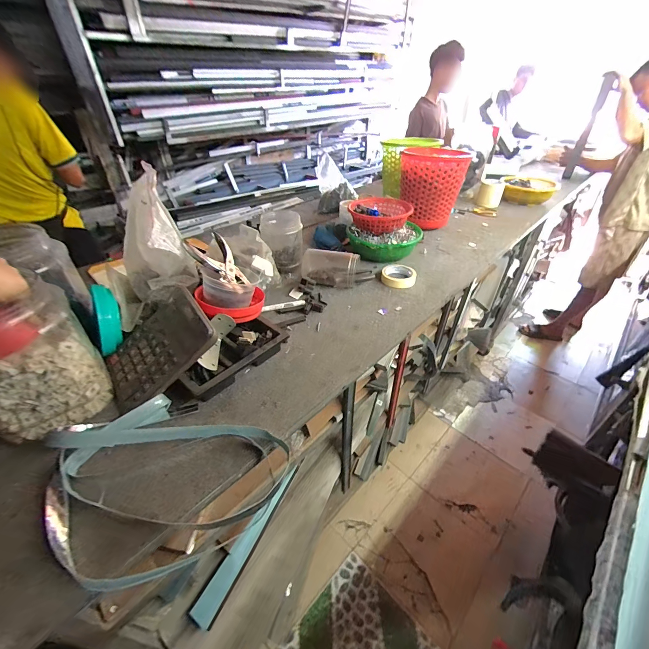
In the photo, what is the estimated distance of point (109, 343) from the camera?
1.968 feet

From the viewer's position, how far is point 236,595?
798 mm

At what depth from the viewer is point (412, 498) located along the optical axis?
1498 mm

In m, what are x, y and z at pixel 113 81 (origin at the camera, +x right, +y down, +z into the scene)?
(-1.100, -1.263, 1.601)

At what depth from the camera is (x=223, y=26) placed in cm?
197.4

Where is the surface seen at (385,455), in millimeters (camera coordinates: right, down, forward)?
(287, 615, 1450)

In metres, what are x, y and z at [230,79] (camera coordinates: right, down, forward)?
(-0.652, -1.698, 2.132)

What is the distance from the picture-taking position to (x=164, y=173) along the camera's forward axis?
7.589ft

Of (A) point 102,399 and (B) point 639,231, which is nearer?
(A) point 102,399

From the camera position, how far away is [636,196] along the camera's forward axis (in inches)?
73.65

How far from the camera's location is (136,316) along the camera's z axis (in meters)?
0.67

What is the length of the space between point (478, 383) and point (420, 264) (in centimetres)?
149.7

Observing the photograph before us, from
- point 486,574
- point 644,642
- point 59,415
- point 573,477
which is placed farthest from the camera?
point 486,574

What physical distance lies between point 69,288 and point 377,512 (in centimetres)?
147.3

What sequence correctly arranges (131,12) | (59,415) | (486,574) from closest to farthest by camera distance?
(59,415) < (486,574) < (131,12)

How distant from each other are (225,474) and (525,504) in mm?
1658

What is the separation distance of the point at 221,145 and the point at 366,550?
286.2cm

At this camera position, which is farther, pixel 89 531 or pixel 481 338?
pixel 481 338

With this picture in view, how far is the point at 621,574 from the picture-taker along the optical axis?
0.43m

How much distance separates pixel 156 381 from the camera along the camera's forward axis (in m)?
0.53

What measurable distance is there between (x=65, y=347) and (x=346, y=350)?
47.9 cm

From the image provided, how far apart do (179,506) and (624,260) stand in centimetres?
278.6

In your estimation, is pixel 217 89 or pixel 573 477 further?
pixel 217 89
